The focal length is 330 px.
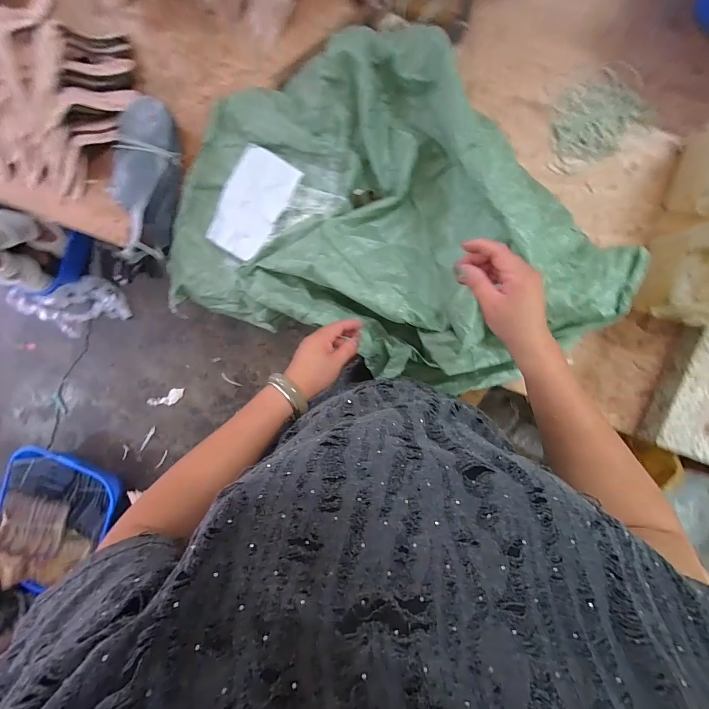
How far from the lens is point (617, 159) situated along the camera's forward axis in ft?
1.922

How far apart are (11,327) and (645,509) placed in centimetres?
234.1

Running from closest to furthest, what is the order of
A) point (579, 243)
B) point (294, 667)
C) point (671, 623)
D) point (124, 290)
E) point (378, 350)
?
point (294, 667)
point (671, 623)
point (579, 243)
point (378, 350)
point (124, 290)

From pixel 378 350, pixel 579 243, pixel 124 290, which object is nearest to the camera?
pixel 579 243

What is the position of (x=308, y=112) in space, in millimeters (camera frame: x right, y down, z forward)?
(-85, -452, 624)

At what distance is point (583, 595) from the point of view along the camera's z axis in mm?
166

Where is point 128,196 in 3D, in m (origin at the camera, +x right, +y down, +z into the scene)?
(-0.444, -0.311, 0.658)

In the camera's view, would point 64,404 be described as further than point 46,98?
Yes

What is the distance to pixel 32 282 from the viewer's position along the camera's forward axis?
1.351 meters

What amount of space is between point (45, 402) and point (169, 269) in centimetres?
147.7

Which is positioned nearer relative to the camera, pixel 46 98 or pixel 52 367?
pixel 46 98

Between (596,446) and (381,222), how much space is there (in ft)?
1.525

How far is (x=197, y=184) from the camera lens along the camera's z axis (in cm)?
68.9

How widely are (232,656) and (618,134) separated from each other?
840 mm

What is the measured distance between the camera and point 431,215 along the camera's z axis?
0.595 metres

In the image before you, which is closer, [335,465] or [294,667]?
[294,667]

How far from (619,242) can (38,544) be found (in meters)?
2.081

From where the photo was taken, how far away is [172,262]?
2.289 feet

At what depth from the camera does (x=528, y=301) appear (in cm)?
34.7

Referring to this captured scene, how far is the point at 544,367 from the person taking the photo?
14.10 inches

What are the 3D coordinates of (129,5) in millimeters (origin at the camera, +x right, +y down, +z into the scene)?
(-469, -726, 696)

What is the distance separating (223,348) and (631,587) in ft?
4.915

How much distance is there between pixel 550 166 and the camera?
0.604m
